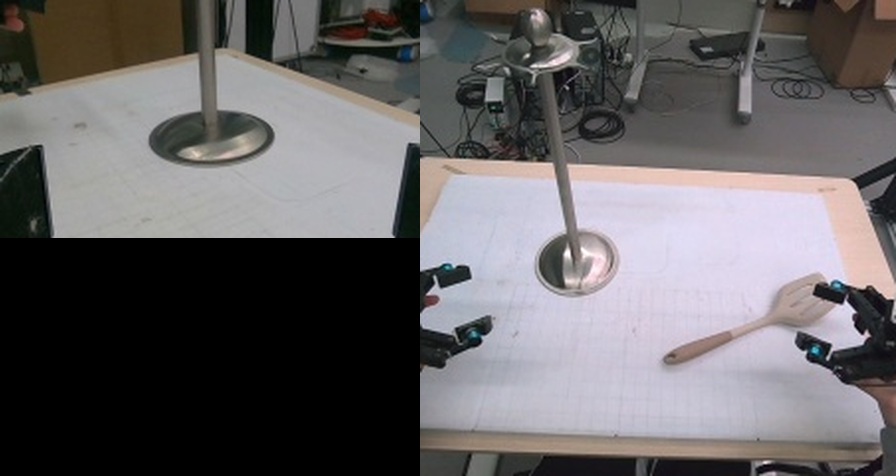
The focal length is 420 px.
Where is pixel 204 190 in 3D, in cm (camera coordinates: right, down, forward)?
(-0.6, 6.8, 39.6)

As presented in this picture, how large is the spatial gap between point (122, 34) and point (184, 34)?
13.83 inches

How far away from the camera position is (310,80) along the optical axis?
26.44 inches

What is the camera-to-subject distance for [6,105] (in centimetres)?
63.8

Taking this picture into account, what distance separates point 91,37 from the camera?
78.89 inches

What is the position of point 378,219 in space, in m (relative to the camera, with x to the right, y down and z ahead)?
(0.136, 0.082, 0.347)

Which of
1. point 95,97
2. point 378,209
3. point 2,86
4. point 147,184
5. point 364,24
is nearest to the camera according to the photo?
point 378,209

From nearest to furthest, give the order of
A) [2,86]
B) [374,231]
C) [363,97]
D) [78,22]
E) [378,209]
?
[374,231] → [378,209] → [363,97] → [78,22] → [2,86]

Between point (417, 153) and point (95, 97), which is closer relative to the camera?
point (417, 153)

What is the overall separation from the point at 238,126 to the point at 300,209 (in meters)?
0.165

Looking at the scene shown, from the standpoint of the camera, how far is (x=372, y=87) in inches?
100.51

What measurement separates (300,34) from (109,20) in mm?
1347

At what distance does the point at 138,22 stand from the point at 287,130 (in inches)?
67.29

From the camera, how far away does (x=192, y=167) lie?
0.438m

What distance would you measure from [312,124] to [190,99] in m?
0.186

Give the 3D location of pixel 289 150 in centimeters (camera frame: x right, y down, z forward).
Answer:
(8.5, 3.4, 46.6)

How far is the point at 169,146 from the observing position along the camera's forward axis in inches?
18.80

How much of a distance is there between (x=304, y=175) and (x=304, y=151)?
0.047 m

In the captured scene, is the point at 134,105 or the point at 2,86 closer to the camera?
the point at 134,105

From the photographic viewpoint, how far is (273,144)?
1.575ft

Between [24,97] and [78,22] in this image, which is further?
[78,22]

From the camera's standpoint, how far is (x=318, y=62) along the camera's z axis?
3017 mm

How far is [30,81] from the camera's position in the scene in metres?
2.340
